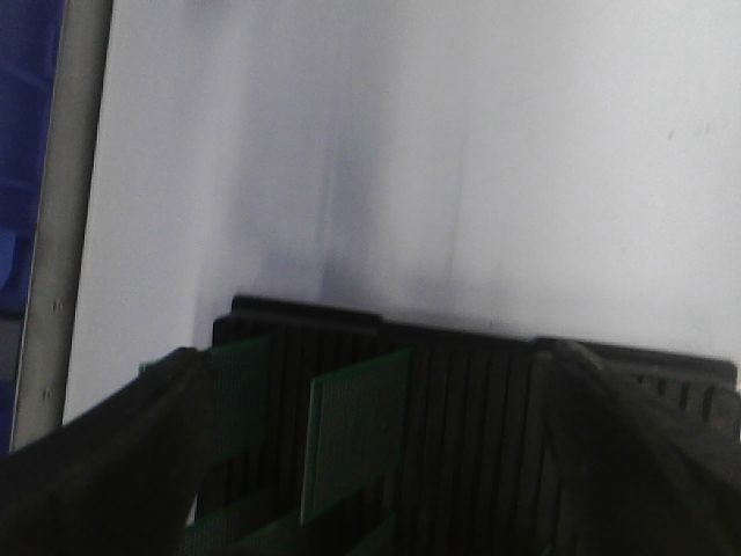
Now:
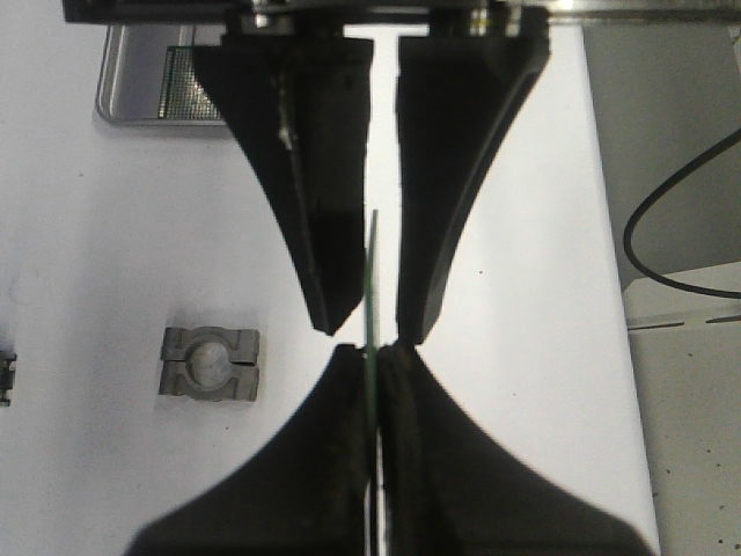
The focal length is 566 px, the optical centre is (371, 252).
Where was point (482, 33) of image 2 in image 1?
out of view
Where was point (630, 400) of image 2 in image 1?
out of view
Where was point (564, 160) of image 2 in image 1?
out of view
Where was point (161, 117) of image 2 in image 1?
out of view
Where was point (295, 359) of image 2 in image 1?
out of view
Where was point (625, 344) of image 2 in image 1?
out of view
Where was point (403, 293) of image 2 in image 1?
moved
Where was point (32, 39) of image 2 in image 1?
out of view
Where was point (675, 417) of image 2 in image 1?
out of view
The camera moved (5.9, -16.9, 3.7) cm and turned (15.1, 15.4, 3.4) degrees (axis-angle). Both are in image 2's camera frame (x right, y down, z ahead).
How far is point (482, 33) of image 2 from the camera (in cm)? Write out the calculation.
Same point in image 1: out of view, so can't triangulate
Depth by eye ≈ 9.3 cm
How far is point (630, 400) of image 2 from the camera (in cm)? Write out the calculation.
Same point in image 1: out of view, so can't triangulate
Depth by eye ≈ 32.1 cm
